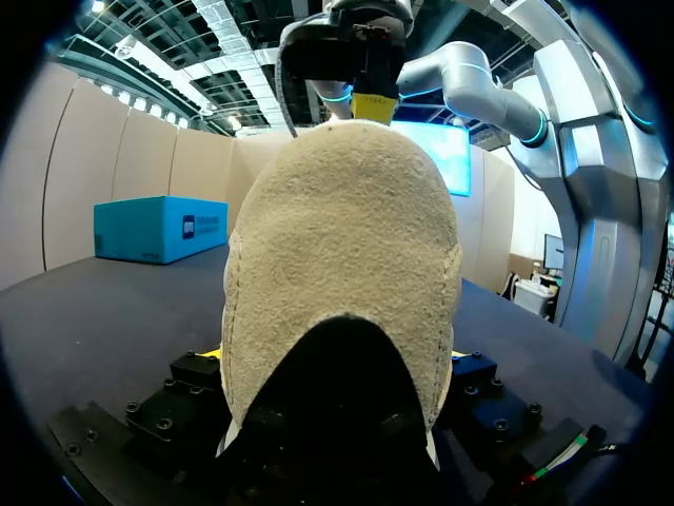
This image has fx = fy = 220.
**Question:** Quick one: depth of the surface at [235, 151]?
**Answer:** About 93.7 in.

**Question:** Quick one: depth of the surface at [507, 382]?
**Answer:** About 4.4 in.

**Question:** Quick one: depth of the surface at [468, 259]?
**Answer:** About 86.6 in.

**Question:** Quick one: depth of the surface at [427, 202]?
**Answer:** About 2.5 in.

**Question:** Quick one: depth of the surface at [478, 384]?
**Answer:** About 2.5 in.

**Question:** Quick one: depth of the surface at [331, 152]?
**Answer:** About 2.3 in.

